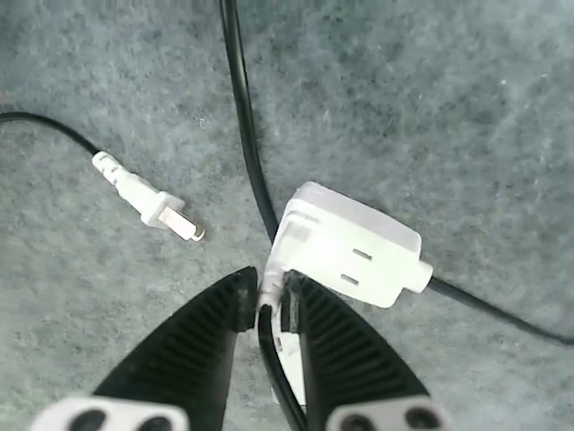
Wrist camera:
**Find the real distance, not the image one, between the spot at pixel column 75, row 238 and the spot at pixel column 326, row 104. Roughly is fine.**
About 5 in.

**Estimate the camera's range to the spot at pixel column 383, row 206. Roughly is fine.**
About 6 in.

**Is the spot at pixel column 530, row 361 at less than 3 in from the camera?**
No.

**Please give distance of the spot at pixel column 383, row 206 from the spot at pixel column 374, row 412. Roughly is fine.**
About 3 in.

